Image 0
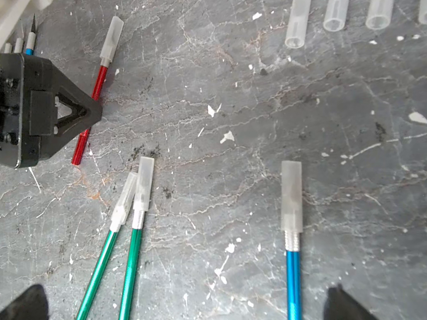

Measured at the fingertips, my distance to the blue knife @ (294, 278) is 0.095 meters.
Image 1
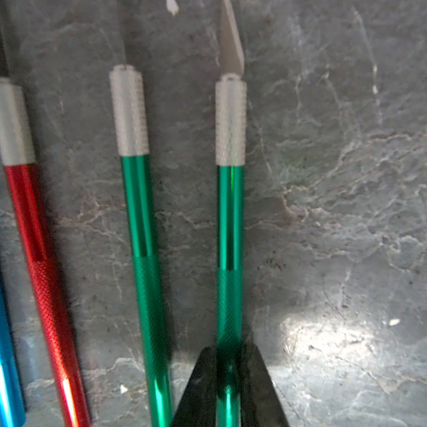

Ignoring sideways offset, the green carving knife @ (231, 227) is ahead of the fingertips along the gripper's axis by 0.007 meters.
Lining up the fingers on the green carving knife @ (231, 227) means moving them 0.001 meters right and 0.047 meters up.
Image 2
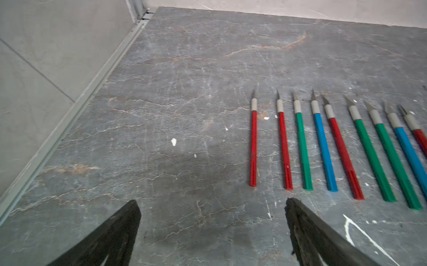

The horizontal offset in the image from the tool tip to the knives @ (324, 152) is 0.132 meters right.
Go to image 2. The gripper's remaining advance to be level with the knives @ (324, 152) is 0.083 meters.
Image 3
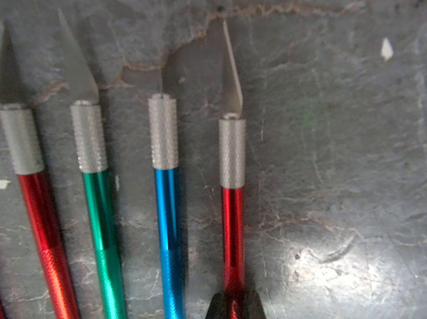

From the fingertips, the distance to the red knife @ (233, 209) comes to 0.042 meters.
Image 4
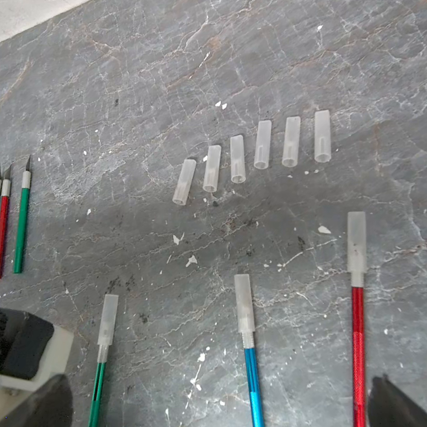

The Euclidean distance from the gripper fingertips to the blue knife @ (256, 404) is 0.133 meters.
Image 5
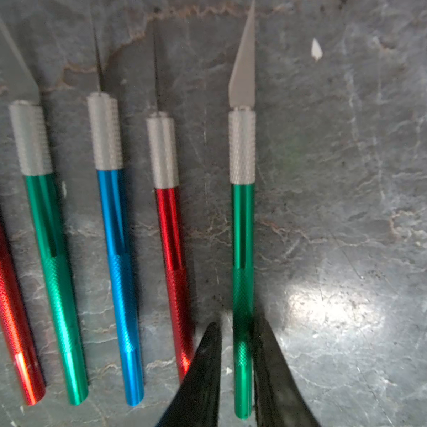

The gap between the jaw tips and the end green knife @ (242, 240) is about 0.042 meters.
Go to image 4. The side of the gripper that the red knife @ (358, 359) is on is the right.
